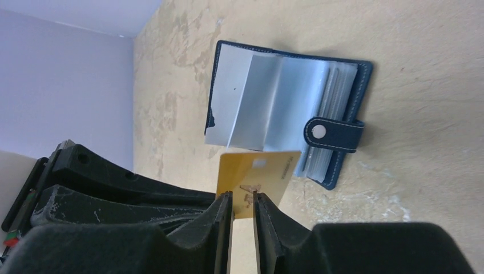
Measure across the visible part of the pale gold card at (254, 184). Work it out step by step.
Real span ≈ 5.3 cm
Opposite edges: (217, 185), (287, 184)
Span in pixels = √((287 − 217)² + (185 − 184)²) = 70 px
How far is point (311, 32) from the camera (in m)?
0.223
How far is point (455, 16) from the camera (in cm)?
14.0
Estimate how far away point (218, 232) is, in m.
0.080
